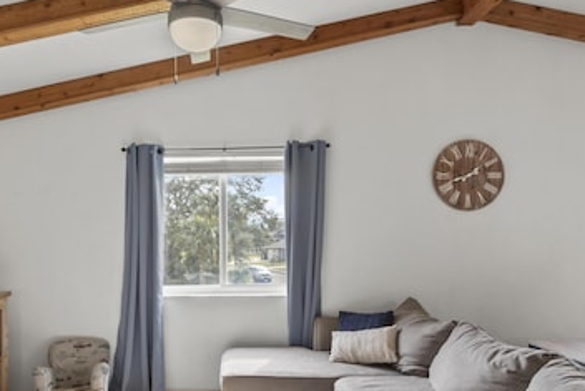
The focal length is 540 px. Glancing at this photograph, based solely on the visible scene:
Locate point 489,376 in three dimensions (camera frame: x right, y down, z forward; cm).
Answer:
(98, 92, 281)

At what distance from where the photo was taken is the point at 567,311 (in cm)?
472

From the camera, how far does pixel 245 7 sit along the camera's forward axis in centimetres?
365

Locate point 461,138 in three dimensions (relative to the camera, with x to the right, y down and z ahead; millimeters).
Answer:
(1374, -458, 4744)

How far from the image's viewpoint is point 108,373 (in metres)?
3.89

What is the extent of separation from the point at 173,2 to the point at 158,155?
2.22m

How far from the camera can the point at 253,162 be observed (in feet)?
15.0

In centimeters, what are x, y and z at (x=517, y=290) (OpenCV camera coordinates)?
(184, 80, 471)

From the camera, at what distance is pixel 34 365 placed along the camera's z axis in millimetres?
4204

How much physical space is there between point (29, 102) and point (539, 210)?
4.27m

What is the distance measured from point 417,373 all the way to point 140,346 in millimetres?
2121

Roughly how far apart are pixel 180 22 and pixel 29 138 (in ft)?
9.03

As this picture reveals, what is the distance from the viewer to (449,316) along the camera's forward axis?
4643 millimetres

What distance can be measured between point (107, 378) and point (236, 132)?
7.28 ft

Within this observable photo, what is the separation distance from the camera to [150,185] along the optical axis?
430 centimetres

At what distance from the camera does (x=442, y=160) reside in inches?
185

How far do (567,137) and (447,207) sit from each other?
1126mm

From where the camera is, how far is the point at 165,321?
171 inches
